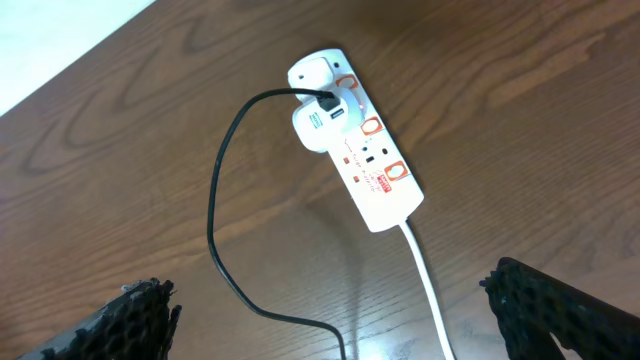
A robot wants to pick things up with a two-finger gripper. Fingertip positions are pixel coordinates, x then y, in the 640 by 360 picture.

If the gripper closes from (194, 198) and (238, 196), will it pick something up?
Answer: Yes

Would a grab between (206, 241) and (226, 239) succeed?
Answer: Yes

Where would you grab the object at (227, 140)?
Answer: [[204, 202], [223, 209]]

